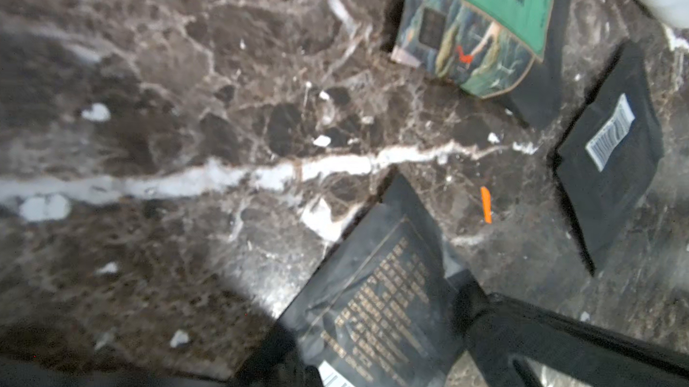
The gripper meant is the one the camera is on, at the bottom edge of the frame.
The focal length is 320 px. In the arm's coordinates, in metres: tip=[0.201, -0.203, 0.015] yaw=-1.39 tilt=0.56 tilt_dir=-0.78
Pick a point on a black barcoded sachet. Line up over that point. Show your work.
Black barcoded sachet: at (376, 326)
Spot straight below the gripper: (295, 371)
Gap right in the image ≈ 0.028 m
Gap up in the image ≈ 0.008 m
Image right, in the arm's axes = (cos(yaw), sin(yaw)) = (cos(-1.39), sin(-1.39)) = (0.180, -0.984)
Image up, in the arm's axes = (-sin(yaw), cos(yaw)) = (0.984, 0.180)
Move = gap right × image right + gap up × image up = 0.028 × (0.180, -0.984) + 0.008 × (0.984, 0.180) = (0.013, -0.026) m
New position = tip + move = (0.201, -0.203) + (0.013, -0.026) = (0.214, -0.229) m
Distance to move = √(0.013² + (-0.026)²) = 0.029 m
Lined up already (within 0.02 m)? 0.029 ≥ 0.02, so no
